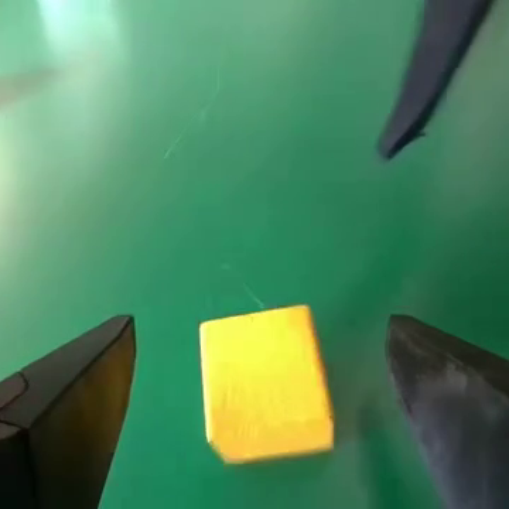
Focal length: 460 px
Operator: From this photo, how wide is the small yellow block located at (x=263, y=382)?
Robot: About 2.8 cm.
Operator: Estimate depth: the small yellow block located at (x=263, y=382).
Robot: About 10.7 cm.
